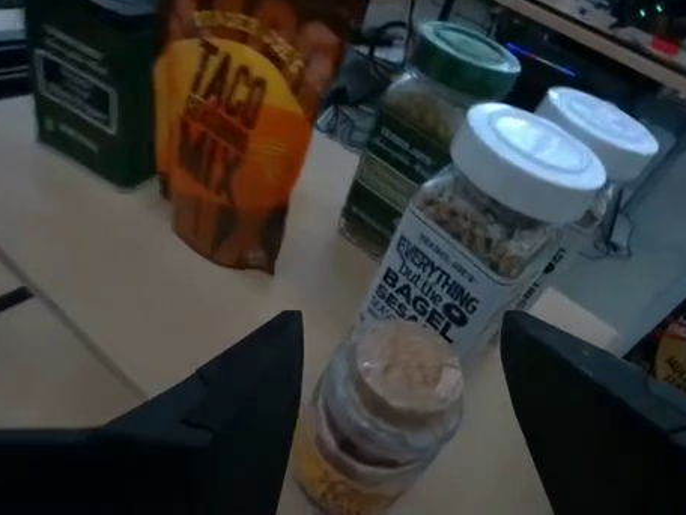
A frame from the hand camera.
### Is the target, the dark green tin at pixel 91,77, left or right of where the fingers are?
left

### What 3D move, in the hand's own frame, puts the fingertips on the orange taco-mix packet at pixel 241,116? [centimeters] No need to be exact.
left: 5cm; up: 4cm; forward: 8cm

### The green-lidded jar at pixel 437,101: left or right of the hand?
right

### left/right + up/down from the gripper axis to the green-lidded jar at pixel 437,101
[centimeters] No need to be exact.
right: 2cm; up: 4cm

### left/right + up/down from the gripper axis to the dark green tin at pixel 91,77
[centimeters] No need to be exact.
left: 12cm; up: 5cm

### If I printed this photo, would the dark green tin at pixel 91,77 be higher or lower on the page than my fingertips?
higher

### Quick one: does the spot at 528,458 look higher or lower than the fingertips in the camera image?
lower

